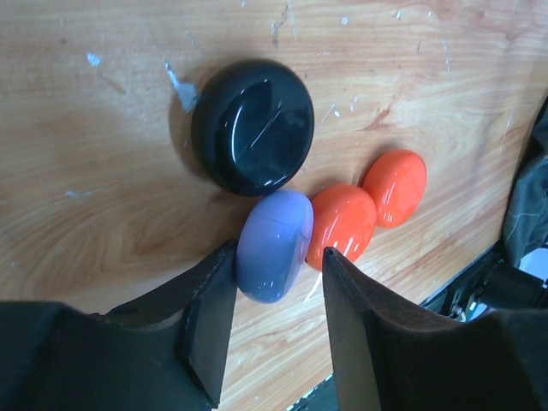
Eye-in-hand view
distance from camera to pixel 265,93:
0.109m
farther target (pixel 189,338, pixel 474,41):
pixel 474,41
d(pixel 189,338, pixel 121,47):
0.084m
